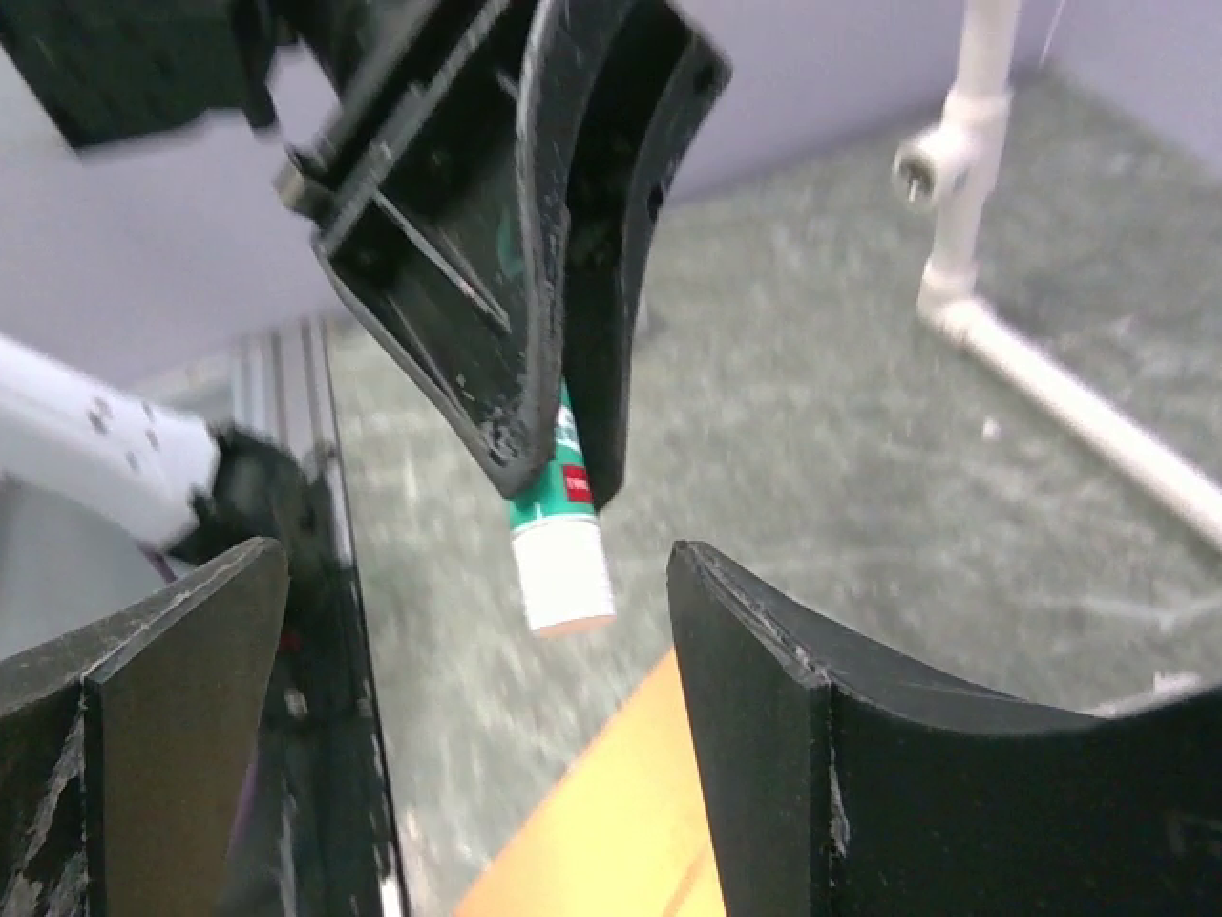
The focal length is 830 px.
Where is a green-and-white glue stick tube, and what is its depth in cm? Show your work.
Pixel: (558, 553)
Edge pixels: (511, 523), (593, 506)
Span in pixels = √((593 − 511)² + (523 − 506)²) = 84 px
Physical span ≈ 1.8 cm
Distance from the camera = focal length × physical span ÷ span in pixels = 830 × 1.8 ÷ 84 = 17.8 cm
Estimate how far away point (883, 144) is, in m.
0.722
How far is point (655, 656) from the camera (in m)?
0.499
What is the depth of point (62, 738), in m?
0.076
